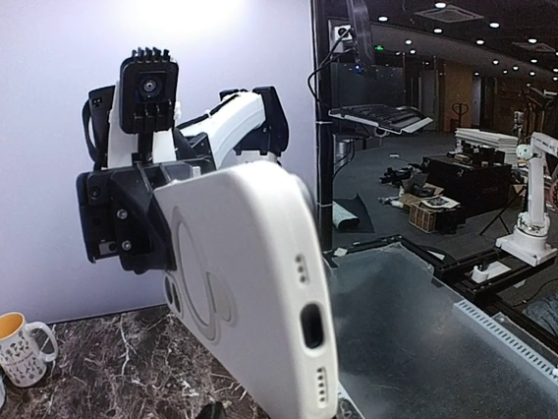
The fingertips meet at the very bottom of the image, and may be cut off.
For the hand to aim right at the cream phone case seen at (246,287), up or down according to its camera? Up.
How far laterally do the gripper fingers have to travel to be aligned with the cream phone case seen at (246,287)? Approximately 0.8 cm left.
